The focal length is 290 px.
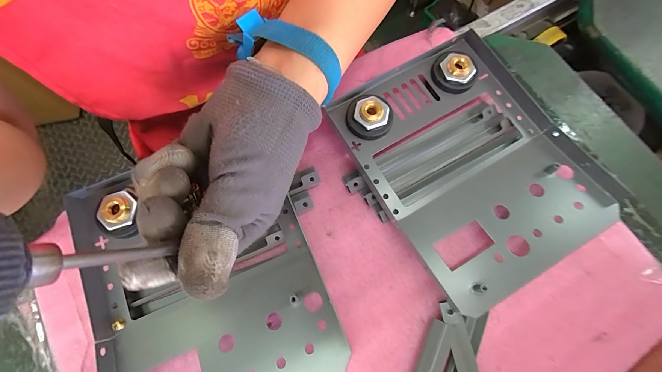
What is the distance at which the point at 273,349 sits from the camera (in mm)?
191

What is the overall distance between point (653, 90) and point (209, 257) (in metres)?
0.405

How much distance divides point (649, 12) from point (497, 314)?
359 mm

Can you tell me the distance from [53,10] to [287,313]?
0.226 m

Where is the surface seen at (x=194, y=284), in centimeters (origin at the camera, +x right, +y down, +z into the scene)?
(-5.6, 4.0, 11.6)

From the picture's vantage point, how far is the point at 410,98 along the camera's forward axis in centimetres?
24.9

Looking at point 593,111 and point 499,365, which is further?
point 593,111

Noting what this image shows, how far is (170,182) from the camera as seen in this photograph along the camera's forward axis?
0.139m

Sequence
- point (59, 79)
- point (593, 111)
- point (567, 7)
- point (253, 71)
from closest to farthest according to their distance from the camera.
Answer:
point (253, 71), point (59, 79), point (593, 111), point (567, 7)

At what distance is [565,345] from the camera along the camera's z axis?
20.5 cm

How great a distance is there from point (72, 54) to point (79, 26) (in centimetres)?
2.2

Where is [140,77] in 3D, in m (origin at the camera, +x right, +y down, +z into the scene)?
(-0.135, -0.077, 0.202)

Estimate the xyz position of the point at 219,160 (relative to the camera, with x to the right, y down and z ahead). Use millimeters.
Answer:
(-55, -13, 141)

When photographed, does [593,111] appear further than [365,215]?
Yes

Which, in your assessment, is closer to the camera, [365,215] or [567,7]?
[365,215]

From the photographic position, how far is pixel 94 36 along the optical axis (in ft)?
0.566

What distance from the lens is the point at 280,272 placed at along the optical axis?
208 mm

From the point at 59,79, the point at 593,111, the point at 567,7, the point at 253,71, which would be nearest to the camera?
the point at 253,71

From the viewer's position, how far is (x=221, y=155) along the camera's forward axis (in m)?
0.141

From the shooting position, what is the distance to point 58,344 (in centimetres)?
20.9

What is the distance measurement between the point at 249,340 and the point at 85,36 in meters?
0.216

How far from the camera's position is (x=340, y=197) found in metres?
0.238

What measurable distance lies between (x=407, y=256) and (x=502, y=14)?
0.910ft
